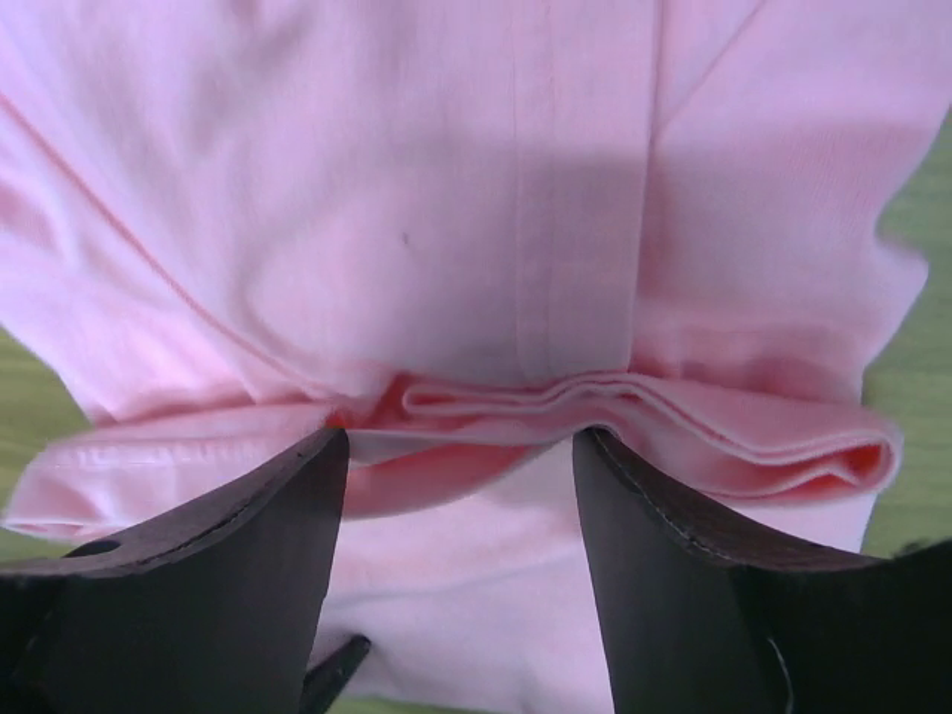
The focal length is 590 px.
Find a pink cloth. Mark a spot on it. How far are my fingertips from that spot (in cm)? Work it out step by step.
Where the fingertips would meet: at (458, 437), depth: about 14.9 cm
Pink cloth: at (464, 234), depth: about 12.0 cm
Forward = object depth - fingertip depth = 12.0 - 14.9 = -2.9 cm
Right of the fingertips: about 0.2 cm
Down from the fingertips: about -4.5 cm
Straight-line distance = sqrt(forward^2 + right^2 + down^2) = sqrt((-2.9)^2 + 0.2^2 + (-4.5)^2) = 5.4 cm
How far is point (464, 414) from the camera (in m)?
0.143
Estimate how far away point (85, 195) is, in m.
0.132
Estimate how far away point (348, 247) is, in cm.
12.5
